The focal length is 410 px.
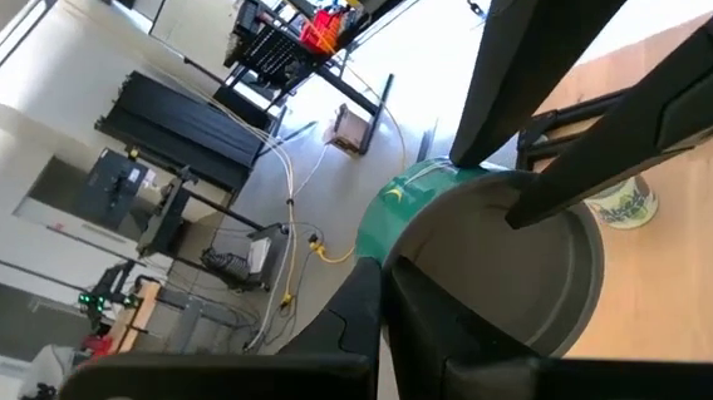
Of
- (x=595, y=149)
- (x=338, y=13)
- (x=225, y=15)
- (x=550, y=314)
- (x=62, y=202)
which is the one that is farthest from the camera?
(x=62, y=202)

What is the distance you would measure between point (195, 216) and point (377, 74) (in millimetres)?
2566

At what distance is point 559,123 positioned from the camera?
2.095 ft

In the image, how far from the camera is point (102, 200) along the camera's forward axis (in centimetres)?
283.6

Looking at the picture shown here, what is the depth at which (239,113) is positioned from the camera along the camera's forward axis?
15.312 ft

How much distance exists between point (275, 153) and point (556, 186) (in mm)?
4695

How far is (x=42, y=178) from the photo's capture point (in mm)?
3938

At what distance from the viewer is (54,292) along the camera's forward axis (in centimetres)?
380.0

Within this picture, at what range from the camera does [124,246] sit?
13.981ft

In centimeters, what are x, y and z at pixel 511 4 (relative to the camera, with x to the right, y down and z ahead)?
(3.4, -4.3, 9.0)

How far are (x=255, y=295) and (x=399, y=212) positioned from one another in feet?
10.86

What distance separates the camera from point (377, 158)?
2.88 m

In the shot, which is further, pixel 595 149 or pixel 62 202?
pixel 62 202

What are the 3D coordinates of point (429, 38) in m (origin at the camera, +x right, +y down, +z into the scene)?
(0.557, -1.237, 3.123)

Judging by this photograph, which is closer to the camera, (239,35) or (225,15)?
(239,35)

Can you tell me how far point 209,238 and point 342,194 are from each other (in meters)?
1.90

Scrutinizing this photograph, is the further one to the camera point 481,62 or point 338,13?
point 338,13

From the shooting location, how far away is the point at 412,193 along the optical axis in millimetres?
115

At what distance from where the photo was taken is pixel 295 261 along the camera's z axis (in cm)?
303.7

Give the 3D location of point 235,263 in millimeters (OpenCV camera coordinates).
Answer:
(-966, 509, 3185)

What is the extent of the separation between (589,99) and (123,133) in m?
4.42

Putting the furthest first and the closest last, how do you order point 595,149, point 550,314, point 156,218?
point 156,218 → point 550,314 → point 595,149

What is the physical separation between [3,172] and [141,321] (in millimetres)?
2608
